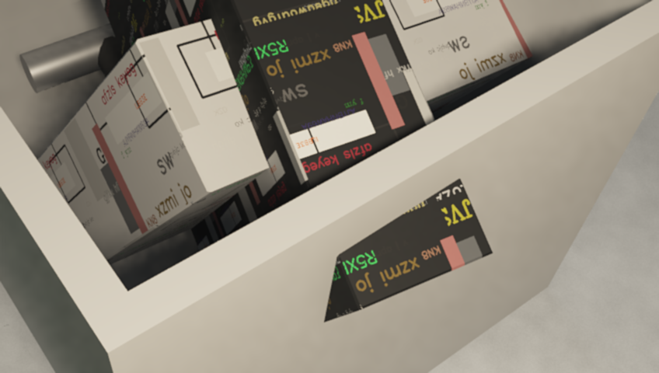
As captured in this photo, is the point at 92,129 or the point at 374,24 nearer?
the point at 374,24

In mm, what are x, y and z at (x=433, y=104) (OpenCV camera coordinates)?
(50, -39, 409)

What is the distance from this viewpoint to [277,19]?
0.29 meters

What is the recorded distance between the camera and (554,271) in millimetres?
492

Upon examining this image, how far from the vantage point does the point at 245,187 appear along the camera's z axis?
34.8 centimetres

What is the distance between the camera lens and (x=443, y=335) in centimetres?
43.4

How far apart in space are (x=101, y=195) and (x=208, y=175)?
0.09 m

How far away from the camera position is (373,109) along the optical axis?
0.29 m

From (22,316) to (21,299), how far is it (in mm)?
58

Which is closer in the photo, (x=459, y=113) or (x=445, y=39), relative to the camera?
(x=459, y=113)

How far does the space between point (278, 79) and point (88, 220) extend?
145 millimetres

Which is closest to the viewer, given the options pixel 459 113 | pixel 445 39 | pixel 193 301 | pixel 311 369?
pixel 193 301

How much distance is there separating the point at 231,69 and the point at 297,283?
8.8 cm

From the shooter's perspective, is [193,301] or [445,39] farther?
[445,39]

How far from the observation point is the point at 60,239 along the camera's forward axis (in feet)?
0.81

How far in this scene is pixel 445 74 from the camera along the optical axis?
0.37 m

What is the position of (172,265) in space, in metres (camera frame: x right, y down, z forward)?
(-0.091, 0.046, 0.494)

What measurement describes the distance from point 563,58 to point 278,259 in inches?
5.25

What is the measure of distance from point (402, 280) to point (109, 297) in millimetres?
96

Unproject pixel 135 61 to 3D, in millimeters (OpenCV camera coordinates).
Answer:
(-69, -44, 302)

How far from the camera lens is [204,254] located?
0.811 feet

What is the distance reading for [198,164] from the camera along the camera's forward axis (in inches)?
11.67

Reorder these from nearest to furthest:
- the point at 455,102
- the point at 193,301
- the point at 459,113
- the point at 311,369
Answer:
1. the point at 193,301
2. the point at 459,113
3. the point at 311,369
4. the point at 455,102
